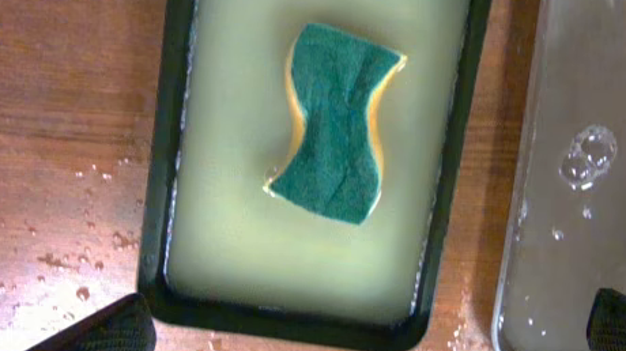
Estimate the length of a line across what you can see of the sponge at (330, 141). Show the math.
True size ≈ 11.3 cm
Opposite edges: (317, 212), (351, 36)
Size in the image = √((351 - 317)² + (212 - 36)²) = 179 px
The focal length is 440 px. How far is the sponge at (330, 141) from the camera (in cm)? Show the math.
Depth = focal length × true size / size in the image = 440 × 11.3 / 179 = 27.8 cm
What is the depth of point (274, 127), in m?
0.30
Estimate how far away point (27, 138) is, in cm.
30.3
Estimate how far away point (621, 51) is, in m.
0.31
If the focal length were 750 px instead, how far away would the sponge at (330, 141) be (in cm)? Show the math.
Depth = focal length × true size / size in the image = 750 × 11.3 / 179 = 47.3 cm
